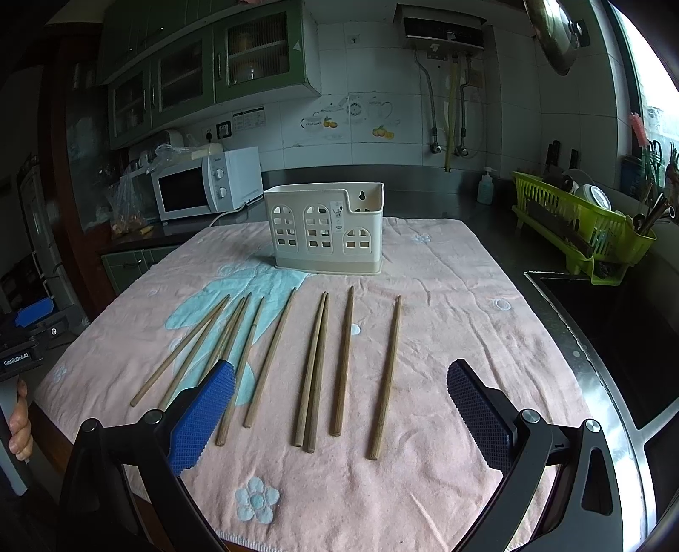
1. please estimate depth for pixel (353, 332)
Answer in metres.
0.316 metres
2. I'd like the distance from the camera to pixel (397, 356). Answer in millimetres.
276 millimetres
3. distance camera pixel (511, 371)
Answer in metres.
0.233 metres
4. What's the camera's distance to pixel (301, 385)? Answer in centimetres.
24.9 centimetres
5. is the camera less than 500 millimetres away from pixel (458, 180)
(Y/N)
N
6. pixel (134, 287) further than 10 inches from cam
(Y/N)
Y
